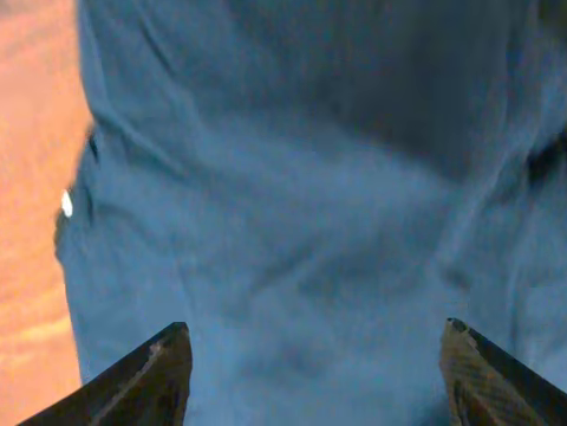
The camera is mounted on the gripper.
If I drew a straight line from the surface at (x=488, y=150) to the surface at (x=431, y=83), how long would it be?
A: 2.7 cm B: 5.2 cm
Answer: B: 5.2 cm
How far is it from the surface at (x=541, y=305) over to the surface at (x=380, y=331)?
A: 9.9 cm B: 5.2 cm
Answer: A: 9.9 cm
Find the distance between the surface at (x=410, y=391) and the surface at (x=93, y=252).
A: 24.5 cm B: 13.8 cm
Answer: A: 24.5 cm
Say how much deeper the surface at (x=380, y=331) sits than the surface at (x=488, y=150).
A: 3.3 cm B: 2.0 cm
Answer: A: 3.3 cm
